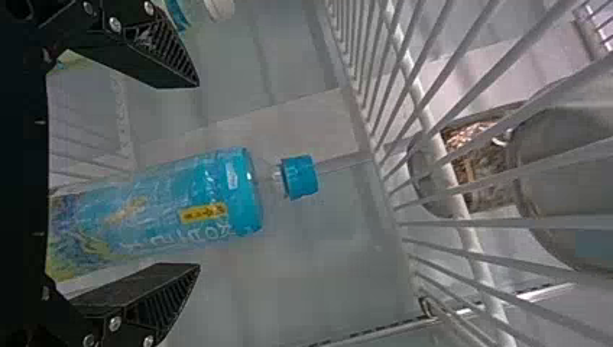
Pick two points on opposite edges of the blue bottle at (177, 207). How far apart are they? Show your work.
Real size ≈ 5.9 cm
Endpoints: (167, 164), (188, 248)
Size in pixels = √((188 - 167)² + (248 - 164)²) = 87 px
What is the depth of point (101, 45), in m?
0.12
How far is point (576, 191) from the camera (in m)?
0.09
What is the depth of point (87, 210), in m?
0.20
